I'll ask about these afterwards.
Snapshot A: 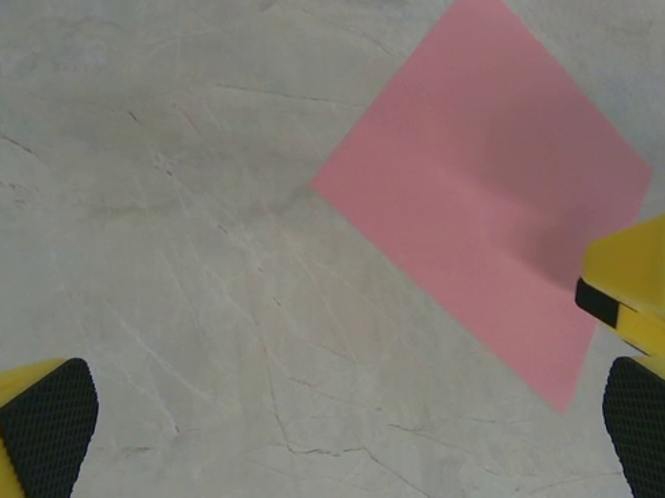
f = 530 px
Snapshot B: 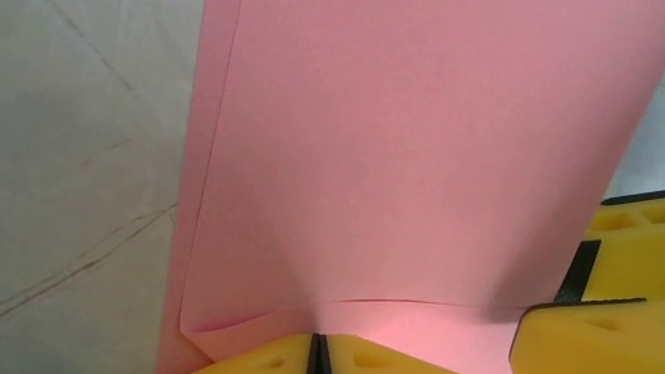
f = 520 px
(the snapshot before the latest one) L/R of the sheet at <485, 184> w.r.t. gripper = right
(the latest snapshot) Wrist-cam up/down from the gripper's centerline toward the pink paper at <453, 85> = up
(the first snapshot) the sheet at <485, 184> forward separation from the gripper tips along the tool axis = 7.8 inches
